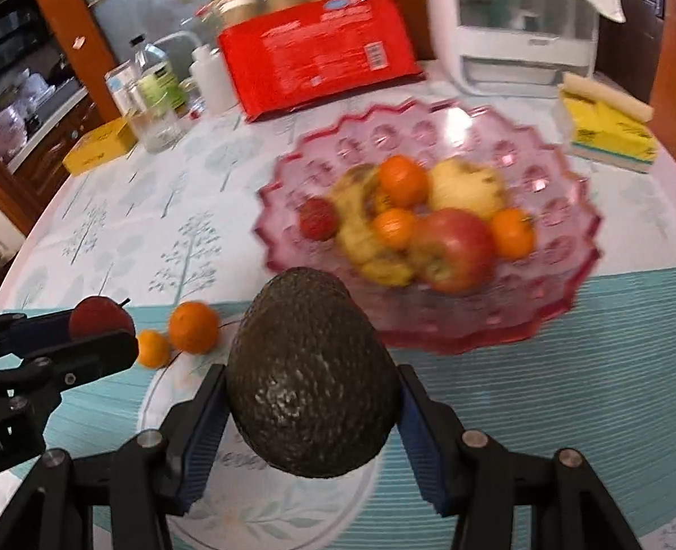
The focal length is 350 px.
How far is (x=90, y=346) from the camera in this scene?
110mm

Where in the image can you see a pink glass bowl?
(564, 185)

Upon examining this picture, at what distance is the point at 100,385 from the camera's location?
268 mm

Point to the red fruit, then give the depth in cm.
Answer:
[100, 317], 12.5 cm

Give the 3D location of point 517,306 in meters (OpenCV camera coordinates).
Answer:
(0.115, 0.020, 0.198)

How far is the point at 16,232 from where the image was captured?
96.1 centimetres

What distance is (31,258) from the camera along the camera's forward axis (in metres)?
0.430

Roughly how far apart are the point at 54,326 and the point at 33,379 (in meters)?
0.058

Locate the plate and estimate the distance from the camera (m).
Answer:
(174,389), 0.258 m

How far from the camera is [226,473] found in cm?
21.2

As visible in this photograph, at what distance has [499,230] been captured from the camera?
0.239 meters

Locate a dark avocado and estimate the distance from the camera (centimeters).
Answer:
(312,378), 9.0 centimeters

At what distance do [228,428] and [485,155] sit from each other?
33.8 cm

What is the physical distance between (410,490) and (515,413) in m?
0.090

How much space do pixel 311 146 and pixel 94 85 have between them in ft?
2.293

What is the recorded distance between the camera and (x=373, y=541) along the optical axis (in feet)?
0.568

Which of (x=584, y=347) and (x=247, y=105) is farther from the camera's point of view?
(x=247, y=105)

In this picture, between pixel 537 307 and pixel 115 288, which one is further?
pixel 115 288

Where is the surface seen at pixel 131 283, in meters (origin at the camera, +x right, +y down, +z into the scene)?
(-0.232, 0.009, 0.340)

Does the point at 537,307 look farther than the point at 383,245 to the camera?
No

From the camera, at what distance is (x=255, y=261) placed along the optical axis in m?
0.324
